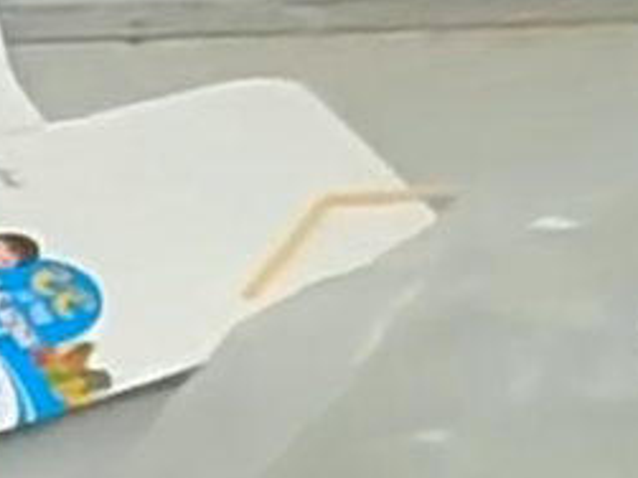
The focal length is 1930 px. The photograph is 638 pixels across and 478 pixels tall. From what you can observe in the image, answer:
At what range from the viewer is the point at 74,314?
614 millimetres

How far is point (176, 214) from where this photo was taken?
0.658m

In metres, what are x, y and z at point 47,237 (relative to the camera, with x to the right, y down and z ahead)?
(-0.092, 0.000, 0.648)

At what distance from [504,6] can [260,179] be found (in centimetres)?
20.5

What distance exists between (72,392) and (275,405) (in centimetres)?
15.6

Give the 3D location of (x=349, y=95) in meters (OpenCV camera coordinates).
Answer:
(0.012, -0.059, 0.798)

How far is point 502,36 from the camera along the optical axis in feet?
2.703

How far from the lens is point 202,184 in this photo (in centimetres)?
67.3

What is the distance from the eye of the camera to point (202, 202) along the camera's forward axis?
66.5 centimetres

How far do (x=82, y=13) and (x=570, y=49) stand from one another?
205 mm

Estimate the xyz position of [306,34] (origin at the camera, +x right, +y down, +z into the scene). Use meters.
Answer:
(-0.005, -0.084, 0.802)

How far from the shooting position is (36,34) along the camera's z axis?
78.8 centimetres

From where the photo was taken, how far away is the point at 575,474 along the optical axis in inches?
19.37

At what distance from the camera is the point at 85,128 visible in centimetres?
70.7

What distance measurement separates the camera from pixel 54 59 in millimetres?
782
